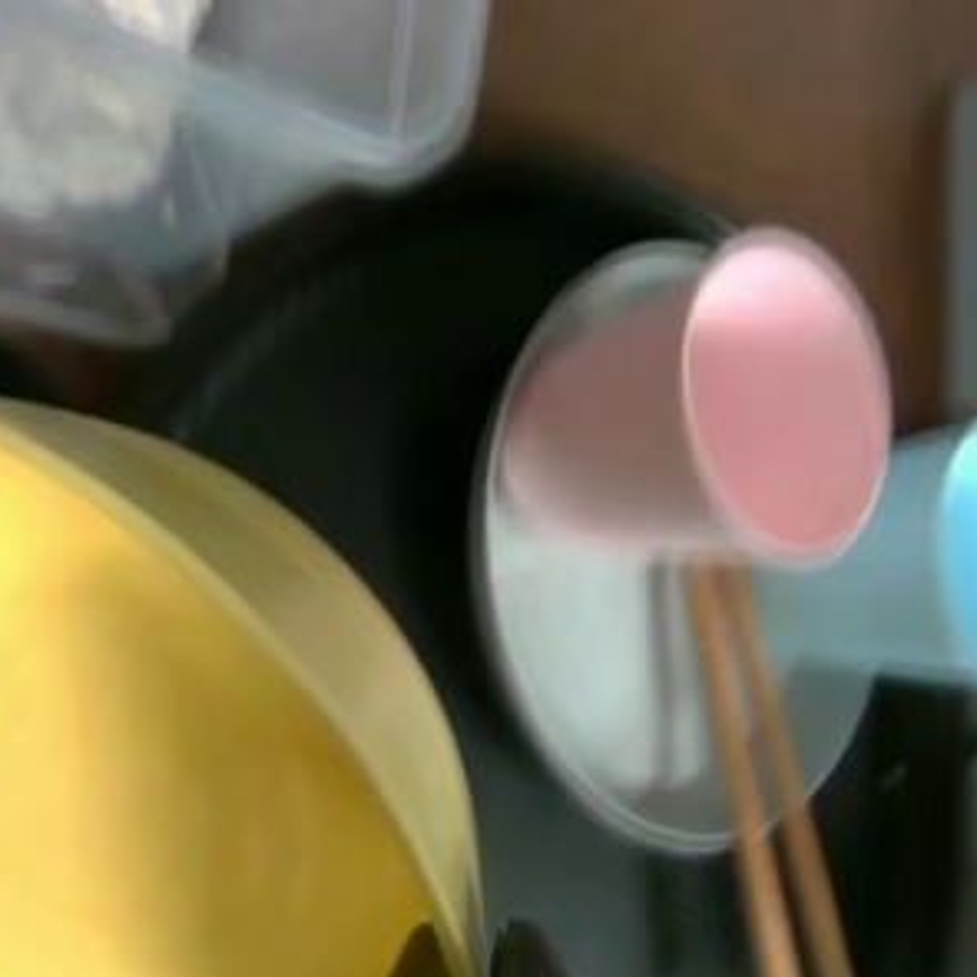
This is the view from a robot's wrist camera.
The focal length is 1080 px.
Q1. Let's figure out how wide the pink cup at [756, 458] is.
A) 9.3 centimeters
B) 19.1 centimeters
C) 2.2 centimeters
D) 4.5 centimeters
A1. A

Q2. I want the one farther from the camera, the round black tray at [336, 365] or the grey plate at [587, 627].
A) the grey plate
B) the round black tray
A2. A

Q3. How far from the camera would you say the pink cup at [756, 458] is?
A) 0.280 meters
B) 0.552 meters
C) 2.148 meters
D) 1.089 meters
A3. A

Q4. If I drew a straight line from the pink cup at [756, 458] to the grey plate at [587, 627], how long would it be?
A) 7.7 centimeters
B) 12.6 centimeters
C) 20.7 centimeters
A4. A

